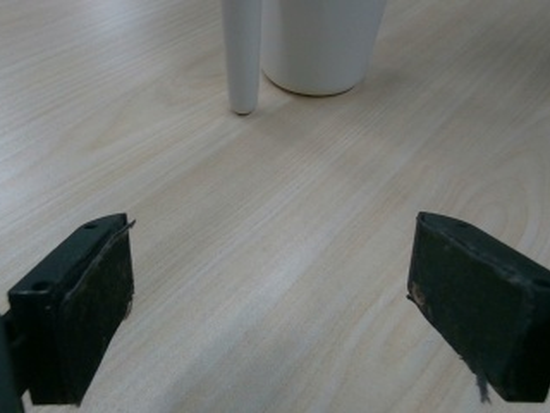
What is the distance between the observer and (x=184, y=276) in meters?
0.15

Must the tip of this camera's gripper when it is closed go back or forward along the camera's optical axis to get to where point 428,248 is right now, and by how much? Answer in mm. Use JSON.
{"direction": "back", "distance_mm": 23}

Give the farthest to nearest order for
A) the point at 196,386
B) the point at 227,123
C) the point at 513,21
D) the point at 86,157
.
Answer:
the point at 513,21
the point at 227,123
the point at 86,157
the point at 196,386

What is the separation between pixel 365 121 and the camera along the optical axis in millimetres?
228

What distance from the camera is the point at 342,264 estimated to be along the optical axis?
0.16m

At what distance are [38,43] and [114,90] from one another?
0.325ft

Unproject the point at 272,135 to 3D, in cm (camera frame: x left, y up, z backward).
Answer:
(0.2, 4.1, -21.4)

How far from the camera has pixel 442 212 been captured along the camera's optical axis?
184 millimetres

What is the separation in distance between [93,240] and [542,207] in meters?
0.20

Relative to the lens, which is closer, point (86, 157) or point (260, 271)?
point (260, 271)

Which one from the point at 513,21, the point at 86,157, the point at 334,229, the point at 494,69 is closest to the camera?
the point at 334,229

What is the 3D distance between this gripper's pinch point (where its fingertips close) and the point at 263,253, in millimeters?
50

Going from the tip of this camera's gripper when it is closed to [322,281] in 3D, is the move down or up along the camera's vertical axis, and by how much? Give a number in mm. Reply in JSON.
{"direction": "down", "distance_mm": 23}

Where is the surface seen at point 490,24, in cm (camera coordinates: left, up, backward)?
(-17.7, 15.0, -32.3)

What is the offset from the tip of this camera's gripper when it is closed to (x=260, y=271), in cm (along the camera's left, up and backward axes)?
(0.6, -1.9, -4.3)

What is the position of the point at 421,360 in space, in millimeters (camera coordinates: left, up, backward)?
(-52, -55, -137)

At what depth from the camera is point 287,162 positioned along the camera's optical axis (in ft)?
0.66

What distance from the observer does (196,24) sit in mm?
303

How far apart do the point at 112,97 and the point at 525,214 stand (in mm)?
239

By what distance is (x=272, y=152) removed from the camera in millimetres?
205

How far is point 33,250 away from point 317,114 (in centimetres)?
16.9

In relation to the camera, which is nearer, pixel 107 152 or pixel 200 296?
pixel 200 296

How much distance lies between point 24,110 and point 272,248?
0.591 feet

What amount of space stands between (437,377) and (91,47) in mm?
300

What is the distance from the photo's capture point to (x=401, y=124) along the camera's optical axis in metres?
0.23

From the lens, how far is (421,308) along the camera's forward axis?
3.79 inches

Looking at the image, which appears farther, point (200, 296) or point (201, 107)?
point (201, 107)
